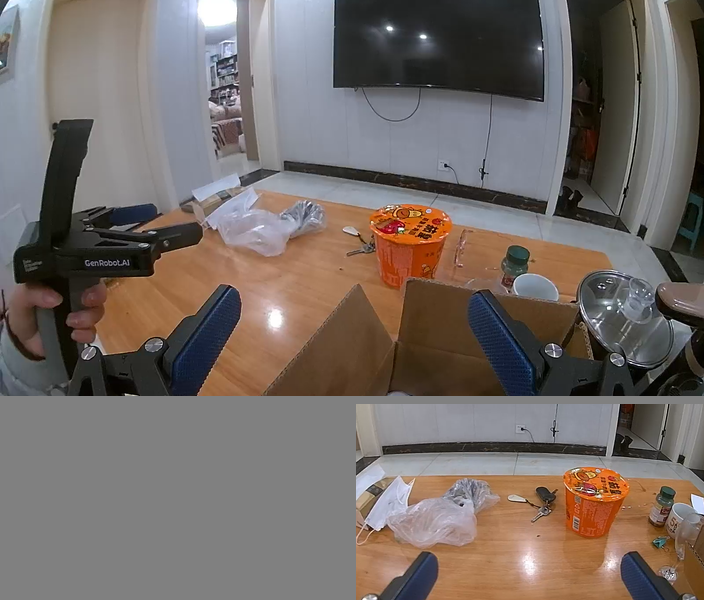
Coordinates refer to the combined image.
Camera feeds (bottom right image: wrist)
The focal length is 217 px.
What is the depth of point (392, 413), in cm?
186.5
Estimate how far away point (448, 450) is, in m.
2.095
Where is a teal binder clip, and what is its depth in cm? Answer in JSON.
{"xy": [660, 542], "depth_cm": 40.4}
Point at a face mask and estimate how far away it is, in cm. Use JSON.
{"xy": [384, 510], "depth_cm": 44.9}
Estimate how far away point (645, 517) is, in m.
0.501
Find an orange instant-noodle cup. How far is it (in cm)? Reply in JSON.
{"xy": [595, 502], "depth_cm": 38.2}
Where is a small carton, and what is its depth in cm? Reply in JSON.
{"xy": [361, 503], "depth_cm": 40.4}
